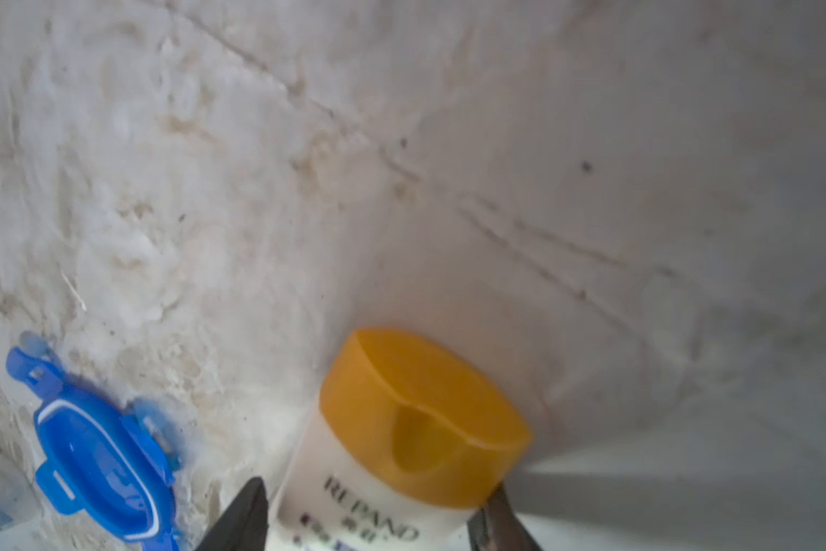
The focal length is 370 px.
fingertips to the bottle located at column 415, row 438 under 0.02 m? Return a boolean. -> false
